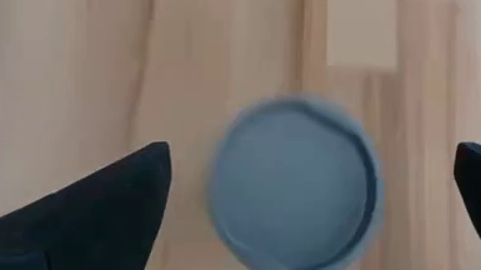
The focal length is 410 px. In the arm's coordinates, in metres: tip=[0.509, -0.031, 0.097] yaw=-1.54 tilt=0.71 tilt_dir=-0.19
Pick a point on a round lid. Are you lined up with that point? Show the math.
Round lid: pixel (295, 186)
Going straight down, the gripper lands at: (286, 176)
Gap right in the image ≈ 0.004 m
Gap up in the image ≈ -0.004 m
Image right, in the arm's axes = (cos(yaw), sin(yaw)) = (cos(-1.54), sin(-1.54)) = (0.031, -1.000)
Image up, in the arm's axes = (-sin(yaw), cos(yaw)) = (1.000, 0.031)
Move = gap right × image right + gap up × image up = 0.004 × (0.031, -1.000) + (-0.004) × (1.000, 0.031) = (-0.004, -0.004) m
Goal = tip + move = (0.509, -0.031) + (-0.004, -0.004) = (0.505, -0.035) m
Length of the move = √((-0.004)² + (-0.004)²) = 0.006 m
Lined up (within 0.02 m)? 0.006 < 0.02, so yes
